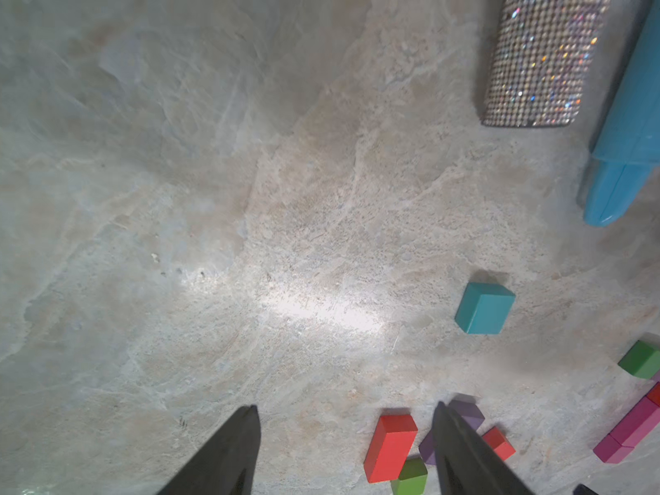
[request] How far is the stud-covered tube near (540, 65) displaced sideways from the gripper fingers?
a: 7.7 cm to the right
b: 7.7 cm to the left
[reply] a
[request] Which way, up or down in the wrist camera picture, should the jaws move so they point straight at the stud-covered tube near (540, 65)?
a: down
b: up
[reply] b
[request] What forward distance along the tool axis separates the fingertips from the stud-covered tube near (540, 65)?
a: 3.7 cm
b: 6.9 cm
c: 12.7 cm
[reply] b
